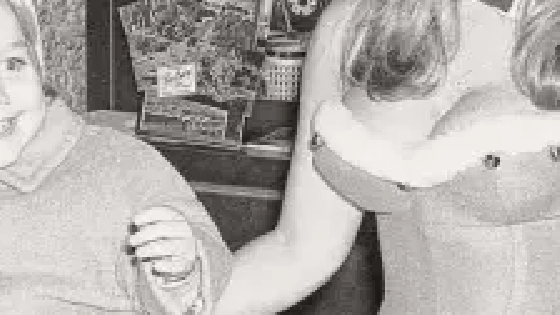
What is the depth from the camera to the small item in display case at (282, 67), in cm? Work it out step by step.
Edge pixels: (286, 33), (282, 101)
Physical size across the line of sight ≈ 13.3 cm
Apparent size = √((286 - 282)² + (101 - 33)²) = 68 px
Focal length ≈ 1820 px
Distance = focal length × physical size / apparent size = 1820 × 13.3 / 68 = 356.0 cm
